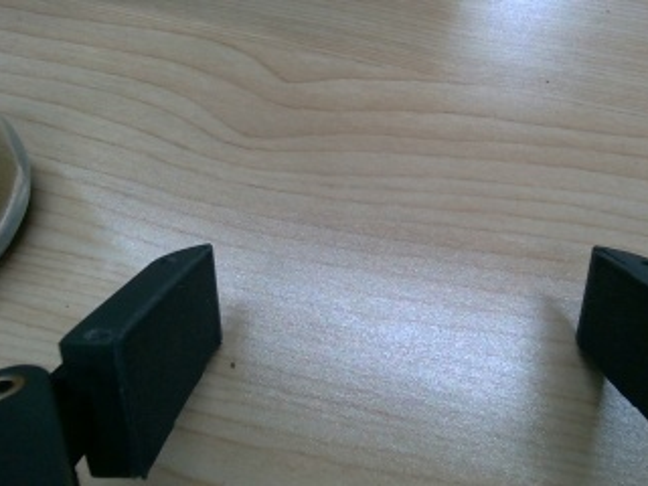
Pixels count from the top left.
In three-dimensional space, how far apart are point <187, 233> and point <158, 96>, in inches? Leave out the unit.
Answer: 2.1
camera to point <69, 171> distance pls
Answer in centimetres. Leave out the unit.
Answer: 13.1
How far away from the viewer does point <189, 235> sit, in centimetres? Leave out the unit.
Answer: 11.8
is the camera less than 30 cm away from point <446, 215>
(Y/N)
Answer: Y
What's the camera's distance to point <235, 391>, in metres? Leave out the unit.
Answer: 0.098
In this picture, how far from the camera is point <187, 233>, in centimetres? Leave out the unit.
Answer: 11.8
